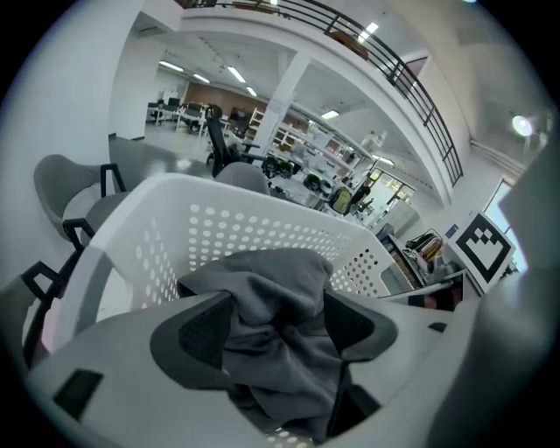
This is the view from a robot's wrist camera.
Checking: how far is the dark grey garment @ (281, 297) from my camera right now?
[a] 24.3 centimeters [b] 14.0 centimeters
[b]
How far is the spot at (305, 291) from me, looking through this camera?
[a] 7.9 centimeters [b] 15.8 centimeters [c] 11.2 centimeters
[b]
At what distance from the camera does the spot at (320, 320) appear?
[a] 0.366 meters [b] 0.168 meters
[b]
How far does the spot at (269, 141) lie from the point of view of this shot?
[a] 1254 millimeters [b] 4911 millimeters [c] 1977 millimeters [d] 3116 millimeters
[c]
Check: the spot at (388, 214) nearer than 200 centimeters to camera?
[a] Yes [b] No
[b]
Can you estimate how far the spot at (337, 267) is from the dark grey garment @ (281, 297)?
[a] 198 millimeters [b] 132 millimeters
[a]
